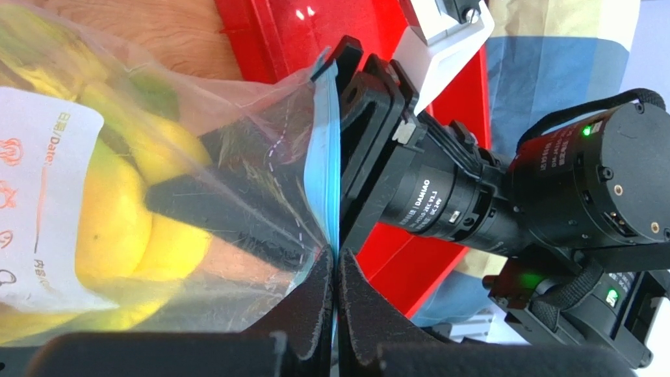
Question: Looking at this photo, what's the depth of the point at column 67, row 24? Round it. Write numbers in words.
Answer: twenty-seven centimetres

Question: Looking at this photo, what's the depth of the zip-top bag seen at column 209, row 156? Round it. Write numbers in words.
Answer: twenty centimetres

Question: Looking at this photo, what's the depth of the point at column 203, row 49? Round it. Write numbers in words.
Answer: thirty-four centimetres

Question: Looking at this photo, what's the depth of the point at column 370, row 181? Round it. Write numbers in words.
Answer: nineteen centimetres

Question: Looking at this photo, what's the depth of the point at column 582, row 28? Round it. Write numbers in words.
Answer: fifty-three centimetres

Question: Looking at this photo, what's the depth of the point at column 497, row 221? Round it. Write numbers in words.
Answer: twenty-two centimetres

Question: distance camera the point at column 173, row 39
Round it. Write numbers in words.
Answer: thirty-two centimetres

